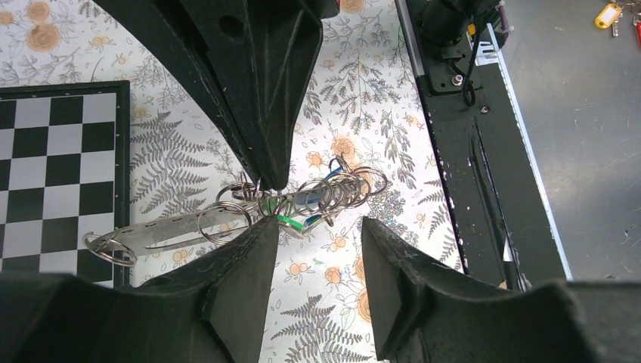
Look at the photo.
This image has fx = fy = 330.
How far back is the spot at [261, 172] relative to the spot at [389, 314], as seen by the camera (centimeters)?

I'd say 6.5 centimetres.

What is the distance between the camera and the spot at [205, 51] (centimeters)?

It's about 10.8 centimetres away.

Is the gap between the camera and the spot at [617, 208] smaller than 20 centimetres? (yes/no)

No

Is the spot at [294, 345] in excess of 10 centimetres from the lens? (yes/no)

Yes

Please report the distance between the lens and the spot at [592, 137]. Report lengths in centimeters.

43.6 centimetres.

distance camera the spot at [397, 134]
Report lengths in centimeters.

Approximately 41.7 centimetres.

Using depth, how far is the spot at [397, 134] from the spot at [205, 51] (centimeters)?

About 33.8 centimetres.

